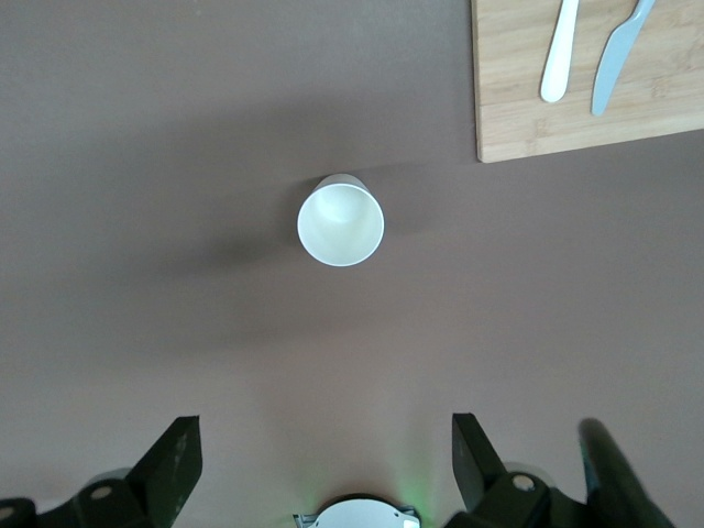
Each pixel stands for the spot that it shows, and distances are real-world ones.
Q: Say how far point (x=337, y=83) is from point (x=509, y=250).
A: roughly 0.256 m
Q: Camera-wise, point (x=223, y=404) or point (x=337, y=83), which is closer?
A: point (x=337, y=83)
Q: Identify whichever of point (x=135, y=162) and point (x=210, y=341) lies farther from the camera.
A: point (x=210, y=341)
Q: In three-dimensional space, how far apart are point (x=396, y=345) and point (x=210, y=341)?
A: roughly 0.226 m
Q: Estimate how far from the lens point (x=459, y=131) is.
A: roughly 0.419 m
Q: From this vantage point, how far off is point (x=396, y=345)?
A: roughly 0.524 m
Q: Depth to point (x=509, y=250), please.
A: roughly 0.474 m
Q: How far is point (x=223, y=404) away from point (x=135, y=162)?
A: roughly 0.318 m
